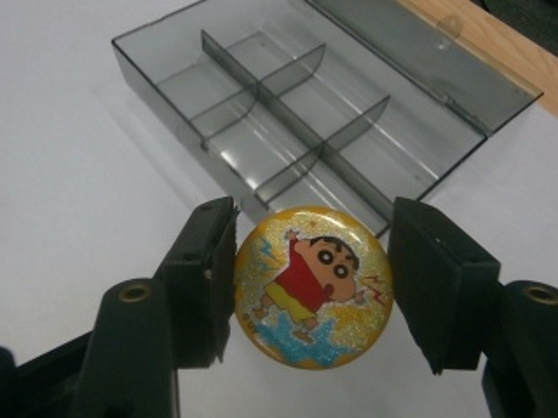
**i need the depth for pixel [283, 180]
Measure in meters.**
~0.22 m.

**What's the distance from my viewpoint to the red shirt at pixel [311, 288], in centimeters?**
~8 cm.

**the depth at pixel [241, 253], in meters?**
~0.09 m.

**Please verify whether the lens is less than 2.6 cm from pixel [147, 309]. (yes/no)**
No.

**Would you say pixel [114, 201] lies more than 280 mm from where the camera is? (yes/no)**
No.

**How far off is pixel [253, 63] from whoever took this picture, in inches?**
~11 in.

